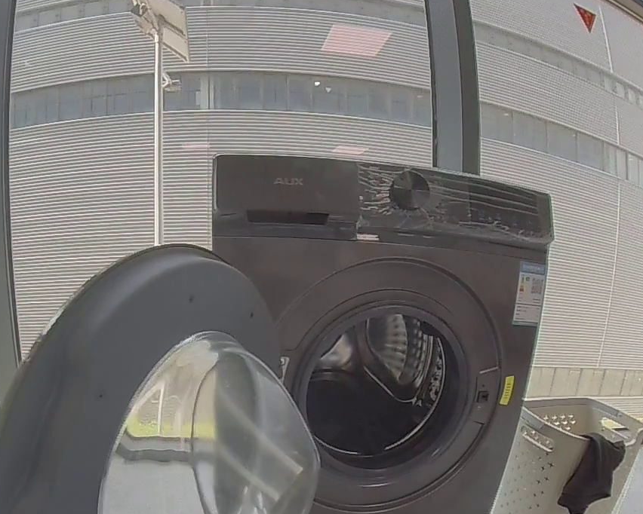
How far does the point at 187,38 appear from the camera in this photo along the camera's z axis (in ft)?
4.106

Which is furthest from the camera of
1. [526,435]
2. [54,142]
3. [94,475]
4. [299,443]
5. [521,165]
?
[521,165]

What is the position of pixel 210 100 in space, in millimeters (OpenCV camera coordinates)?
(-332, -526, 1264)

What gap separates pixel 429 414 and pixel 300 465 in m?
0.410

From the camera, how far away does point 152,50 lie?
1.224 meters

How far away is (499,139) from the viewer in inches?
56.16

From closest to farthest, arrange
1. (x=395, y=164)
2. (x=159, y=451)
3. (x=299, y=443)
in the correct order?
1. (x=159, y=451)
2. (x=299, y=443)
3. (x=395, y=164)

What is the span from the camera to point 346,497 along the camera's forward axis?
64.2 centimetres

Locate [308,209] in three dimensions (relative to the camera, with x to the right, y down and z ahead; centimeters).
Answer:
(-1.8, -6.9, 59.7)

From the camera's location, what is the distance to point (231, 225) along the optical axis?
58.3cm

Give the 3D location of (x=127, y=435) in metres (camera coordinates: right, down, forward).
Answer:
(-0.147, 0.134, 0.252)

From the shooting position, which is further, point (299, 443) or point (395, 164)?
point (395, 164)

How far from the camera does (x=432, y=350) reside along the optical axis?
74.2 centimetres

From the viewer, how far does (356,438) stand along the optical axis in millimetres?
774

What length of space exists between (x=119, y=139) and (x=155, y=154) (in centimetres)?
15.1

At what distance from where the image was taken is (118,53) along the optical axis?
47.06 inches

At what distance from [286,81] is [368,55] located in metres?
0.309

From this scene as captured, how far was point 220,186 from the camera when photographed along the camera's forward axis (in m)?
0.575

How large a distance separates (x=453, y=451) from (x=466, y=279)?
0.319 meters

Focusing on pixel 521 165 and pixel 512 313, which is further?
pixel 521 165

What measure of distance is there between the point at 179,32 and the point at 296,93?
0.431 metres

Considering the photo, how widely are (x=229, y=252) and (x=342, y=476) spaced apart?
44.2cm

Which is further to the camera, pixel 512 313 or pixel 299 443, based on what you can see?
pixel 512 313
